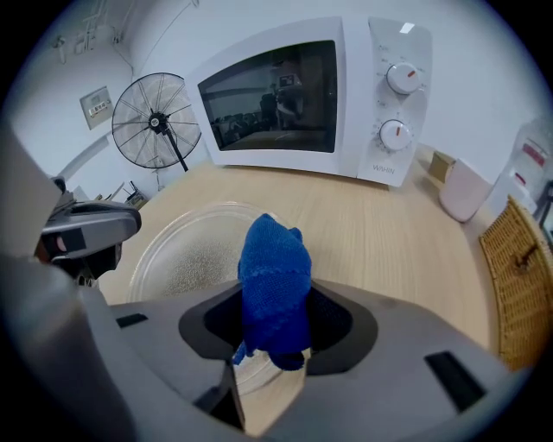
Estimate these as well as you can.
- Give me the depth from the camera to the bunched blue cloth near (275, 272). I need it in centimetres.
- 7.7 centimetres
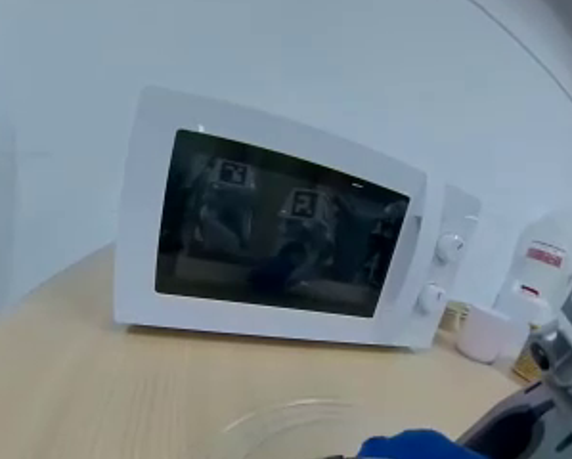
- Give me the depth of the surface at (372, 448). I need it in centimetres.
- 11.4 centimetres
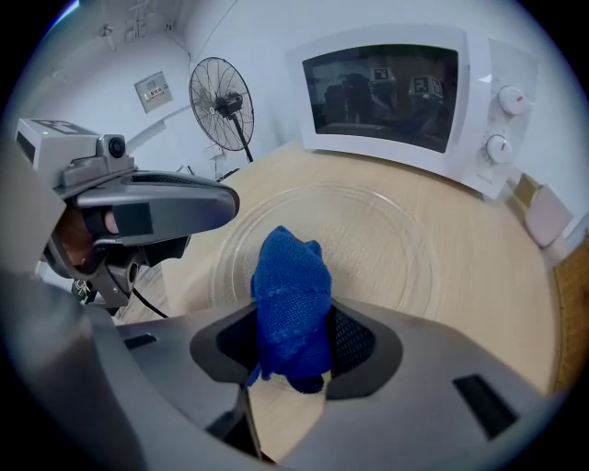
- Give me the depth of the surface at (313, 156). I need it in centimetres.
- 33.4 centimetres
